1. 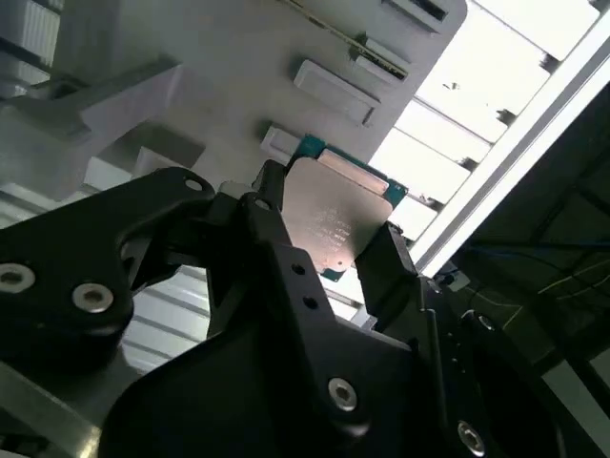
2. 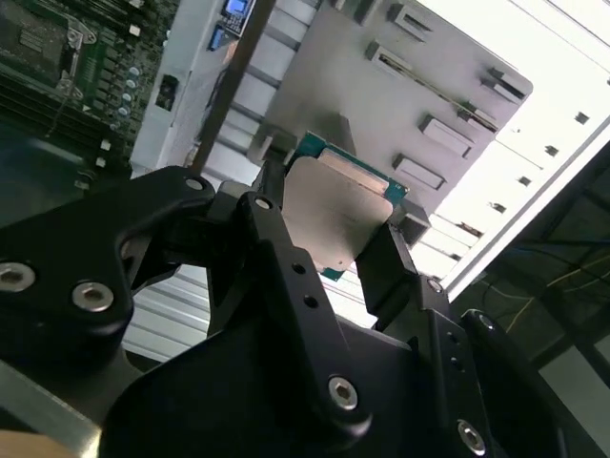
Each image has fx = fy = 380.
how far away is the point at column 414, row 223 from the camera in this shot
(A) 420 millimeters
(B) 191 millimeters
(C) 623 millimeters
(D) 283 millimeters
(A)
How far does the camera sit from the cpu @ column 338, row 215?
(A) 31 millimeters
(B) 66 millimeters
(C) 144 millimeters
(C)
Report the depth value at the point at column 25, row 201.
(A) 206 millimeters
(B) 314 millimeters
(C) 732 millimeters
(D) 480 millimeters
(B)
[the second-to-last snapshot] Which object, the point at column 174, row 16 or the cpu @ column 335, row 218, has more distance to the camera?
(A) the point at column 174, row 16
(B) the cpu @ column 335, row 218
(A)
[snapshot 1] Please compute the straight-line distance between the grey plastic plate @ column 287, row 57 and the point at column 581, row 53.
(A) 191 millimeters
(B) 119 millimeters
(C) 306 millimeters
(A)
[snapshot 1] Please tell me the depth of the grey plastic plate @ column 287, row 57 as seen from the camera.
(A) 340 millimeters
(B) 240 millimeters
(B)
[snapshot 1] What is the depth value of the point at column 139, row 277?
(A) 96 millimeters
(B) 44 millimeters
(A)
